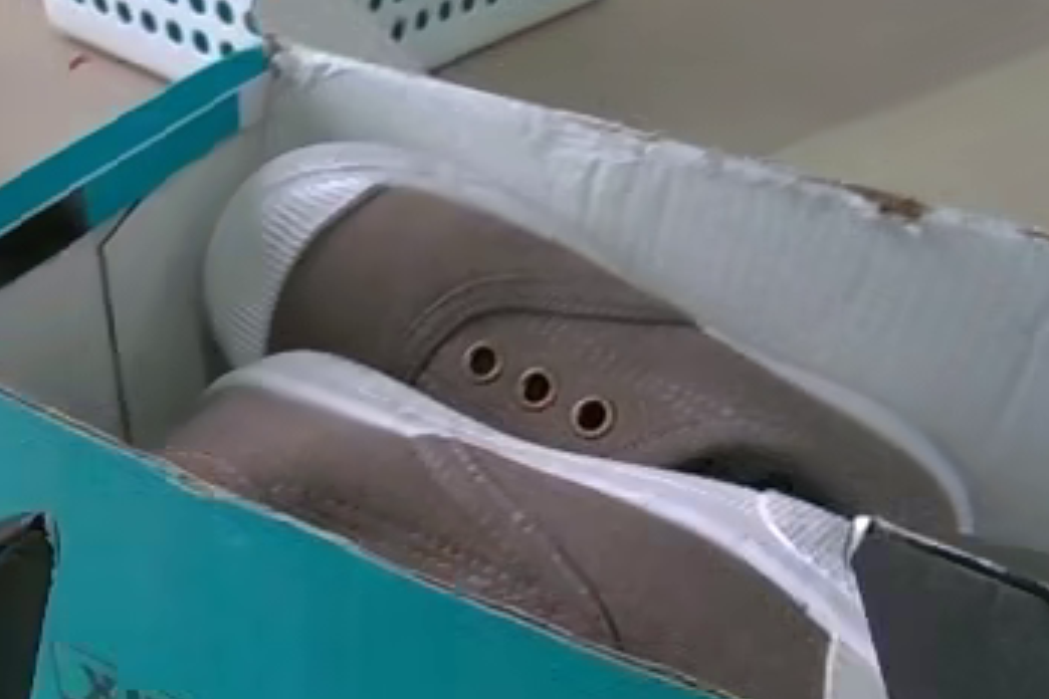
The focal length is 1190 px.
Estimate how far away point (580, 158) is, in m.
0.239
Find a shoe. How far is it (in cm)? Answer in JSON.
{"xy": [381, 257], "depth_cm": 23.2}
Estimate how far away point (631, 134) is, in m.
0.232
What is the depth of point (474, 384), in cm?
22.2
